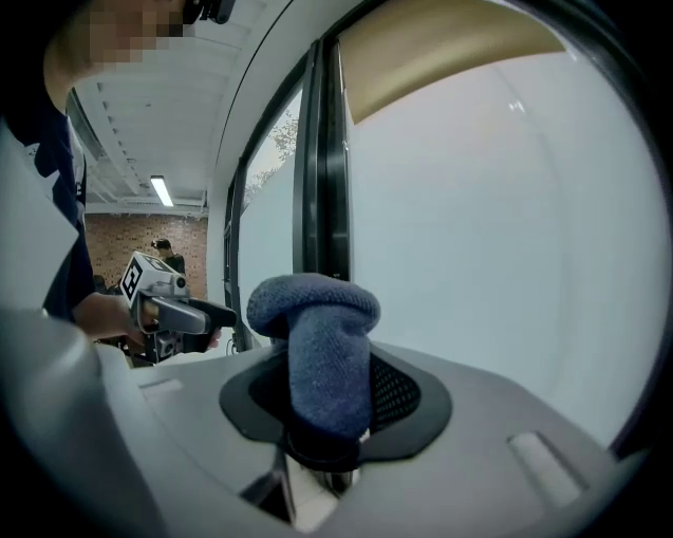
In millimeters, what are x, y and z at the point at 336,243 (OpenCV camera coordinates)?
(0, -64, 396)

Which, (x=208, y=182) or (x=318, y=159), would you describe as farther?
(x=208, y=182)

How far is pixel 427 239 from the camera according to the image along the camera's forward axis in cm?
24.5

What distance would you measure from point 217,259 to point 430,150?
9.518 ft

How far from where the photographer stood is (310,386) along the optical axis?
0.068 meters

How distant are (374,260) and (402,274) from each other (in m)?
0.068

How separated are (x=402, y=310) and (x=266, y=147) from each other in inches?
56.22

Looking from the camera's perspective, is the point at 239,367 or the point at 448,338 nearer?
the point at 239,367

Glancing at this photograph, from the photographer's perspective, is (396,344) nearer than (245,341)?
Yes

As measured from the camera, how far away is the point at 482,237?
0.180m

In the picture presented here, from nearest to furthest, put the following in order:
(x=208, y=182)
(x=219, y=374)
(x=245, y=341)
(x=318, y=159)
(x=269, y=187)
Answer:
(x=219, y=374)
(x=318, y=159)
(x=269, y=187)
(x=245, y=341)
(x=208, y=182)

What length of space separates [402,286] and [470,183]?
0.693 ft

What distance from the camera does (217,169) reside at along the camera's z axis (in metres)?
1.714

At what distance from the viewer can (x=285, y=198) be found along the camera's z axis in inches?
27.37

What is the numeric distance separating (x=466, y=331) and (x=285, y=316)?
266 millimetres

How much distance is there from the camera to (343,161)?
1.216 feet

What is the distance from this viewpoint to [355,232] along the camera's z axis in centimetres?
36.7

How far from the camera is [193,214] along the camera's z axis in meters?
2.757

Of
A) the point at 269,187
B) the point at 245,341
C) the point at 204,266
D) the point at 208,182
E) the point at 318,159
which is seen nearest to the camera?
the point at 318,159

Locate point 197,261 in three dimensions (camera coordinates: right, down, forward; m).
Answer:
(-3.127, -0.143, 2.885)

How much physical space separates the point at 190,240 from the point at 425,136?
14.178 ft

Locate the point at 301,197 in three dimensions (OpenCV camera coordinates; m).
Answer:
(-0.102, -0.208, 0.430)

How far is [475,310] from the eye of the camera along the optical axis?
7.44 inches
